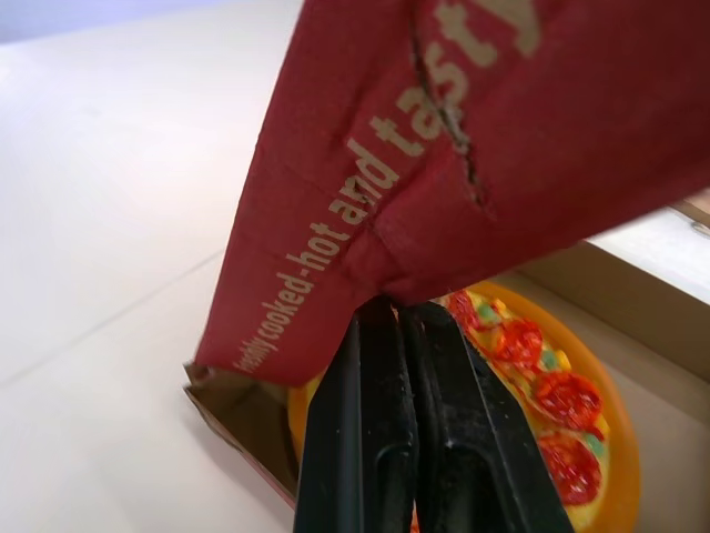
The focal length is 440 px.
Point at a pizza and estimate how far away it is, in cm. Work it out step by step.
Location: (560, 402)
Edge pixels: (490, 298), (604, 489)
Size in the image = sqrt((604 - 490)^2 + (489 - 298)^2) = 222 px
True size: about 10.8 cm
Distance from the camera = focal length * true size / size in the image = 440 * 10.8 / 222 = 21.4 cm
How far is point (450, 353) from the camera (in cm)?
7.0
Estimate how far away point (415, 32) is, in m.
0.060
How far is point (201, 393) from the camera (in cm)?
19.8
